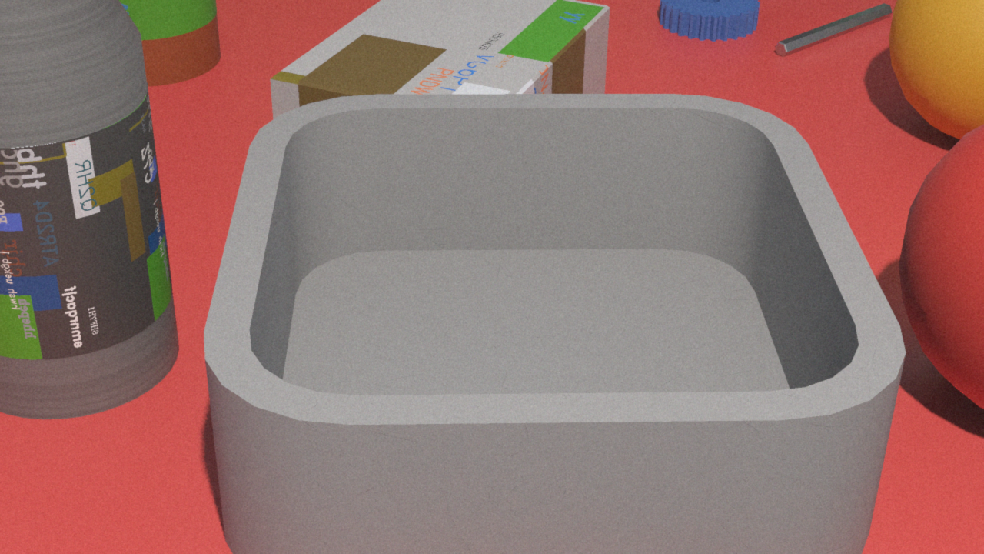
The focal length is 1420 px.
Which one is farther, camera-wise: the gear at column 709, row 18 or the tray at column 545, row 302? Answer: gear
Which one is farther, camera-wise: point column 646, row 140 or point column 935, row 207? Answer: point column 646, row 140
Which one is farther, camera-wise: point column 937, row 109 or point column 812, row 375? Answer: point column 937, row 109
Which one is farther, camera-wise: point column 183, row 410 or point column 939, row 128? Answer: point column 939, row 128
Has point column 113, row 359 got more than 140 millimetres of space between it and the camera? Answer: yes
